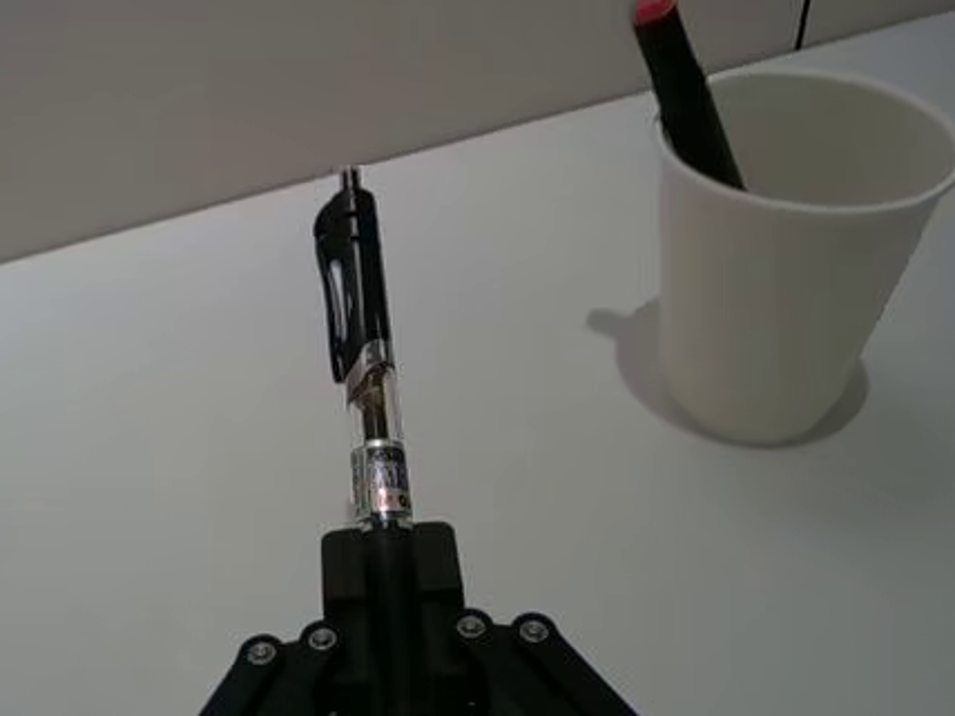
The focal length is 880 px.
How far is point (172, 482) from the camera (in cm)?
32.7
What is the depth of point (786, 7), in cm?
52.5
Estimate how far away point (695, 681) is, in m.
0.251
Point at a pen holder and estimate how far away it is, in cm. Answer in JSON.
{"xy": [790, 255], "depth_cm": 24.6}
